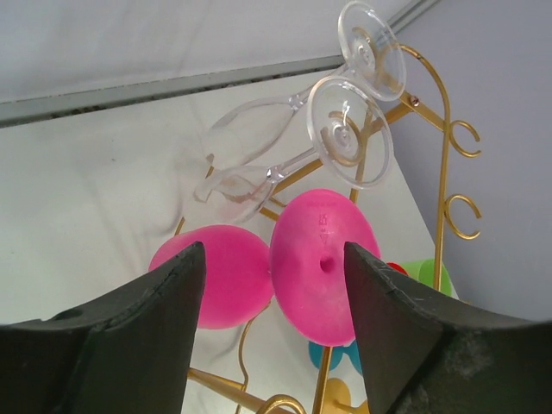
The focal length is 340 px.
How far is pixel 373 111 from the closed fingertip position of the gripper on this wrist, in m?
0.119

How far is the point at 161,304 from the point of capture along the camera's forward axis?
9.2cm

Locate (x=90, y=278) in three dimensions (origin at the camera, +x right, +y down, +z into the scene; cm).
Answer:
(-22.5, 8.4, 39.7)

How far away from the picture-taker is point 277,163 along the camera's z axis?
1.959ft

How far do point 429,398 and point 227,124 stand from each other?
52.9 centimetres

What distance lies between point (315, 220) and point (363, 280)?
0.056 m

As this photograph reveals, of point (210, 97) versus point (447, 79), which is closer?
point (210, 97)

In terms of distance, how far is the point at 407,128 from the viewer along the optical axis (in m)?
0.804

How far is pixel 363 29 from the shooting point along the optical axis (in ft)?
0.752

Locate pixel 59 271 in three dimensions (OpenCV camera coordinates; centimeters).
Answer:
(-25.2, 7.3, 38.2)

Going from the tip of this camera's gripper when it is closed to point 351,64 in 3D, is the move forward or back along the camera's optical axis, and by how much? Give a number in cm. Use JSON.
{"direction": "forward", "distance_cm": 6.4}

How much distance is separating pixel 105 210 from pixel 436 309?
1.423 feet

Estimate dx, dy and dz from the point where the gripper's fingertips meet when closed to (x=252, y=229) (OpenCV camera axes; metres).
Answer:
(-0.040, 0.017, 0.386)

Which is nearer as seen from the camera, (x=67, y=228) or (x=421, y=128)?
(x=67, y=228)

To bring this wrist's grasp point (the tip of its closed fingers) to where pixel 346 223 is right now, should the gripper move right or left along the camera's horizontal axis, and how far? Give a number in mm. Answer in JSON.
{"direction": "right", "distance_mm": 37}

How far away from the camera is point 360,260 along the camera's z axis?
11.8 centimetres

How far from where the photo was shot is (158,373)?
0.295 ft

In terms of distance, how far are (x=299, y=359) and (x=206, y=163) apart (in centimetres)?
34.0

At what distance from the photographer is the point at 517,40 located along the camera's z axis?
597 millimetres

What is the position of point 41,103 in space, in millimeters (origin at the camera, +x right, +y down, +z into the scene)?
(-299, -131, 419)

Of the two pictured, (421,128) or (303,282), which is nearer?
(303,282)

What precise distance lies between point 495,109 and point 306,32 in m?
0.404

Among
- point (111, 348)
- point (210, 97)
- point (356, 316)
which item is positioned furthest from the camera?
point (210, 97)

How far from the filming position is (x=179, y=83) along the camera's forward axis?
0.535m

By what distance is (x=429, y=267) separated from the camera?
51.8 centimetres

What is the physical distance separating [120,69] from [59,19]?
12.5 centimetres

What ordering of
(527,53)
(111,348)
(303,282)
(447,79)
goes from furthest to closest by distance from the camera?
(447,79), (527,53), (303,282), (111,348)
